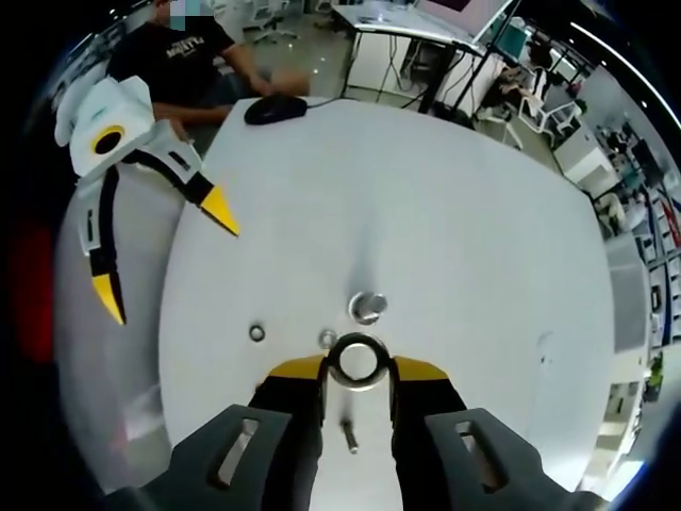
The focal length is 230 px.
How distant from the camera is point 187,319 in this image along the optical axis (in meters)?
0.214

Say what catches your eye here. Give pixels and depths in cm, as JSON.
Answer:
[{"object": "washer", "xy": [359, 339], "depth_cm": 12.4}, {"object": "small bolt", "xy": [348, 434], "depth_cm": 17.9}]

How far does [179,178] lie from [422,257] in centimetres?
27.7

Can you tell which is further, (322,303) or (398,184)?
(398,184)

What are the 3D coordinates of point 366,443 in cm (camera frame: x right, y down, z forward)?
(2.1, 21.1, 19.6)

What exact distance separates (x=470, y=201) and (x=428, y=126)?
0.178 m

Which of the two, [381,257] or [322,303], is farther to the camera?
[381,257]

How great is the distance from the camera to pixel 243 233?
25.5 centimetres

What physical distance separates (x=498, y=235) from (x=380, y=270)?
21.6cm

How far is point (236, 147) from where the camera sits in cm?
29.5

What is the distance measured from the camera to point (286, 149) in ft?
0.992

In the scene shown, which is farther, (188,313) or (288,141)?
(288,141)

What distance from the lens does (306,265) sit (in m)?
0.253

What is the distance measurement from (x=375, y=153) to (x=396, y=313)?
0.235 metres

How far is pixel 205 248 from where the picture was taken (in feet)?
0.798

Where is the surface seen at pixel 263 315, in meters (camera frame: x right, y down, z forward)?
(-0.093, 0.061, 0.230)

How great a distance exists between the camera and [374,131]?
33.6 cm

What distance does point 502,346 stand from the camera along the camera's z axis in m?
0.252
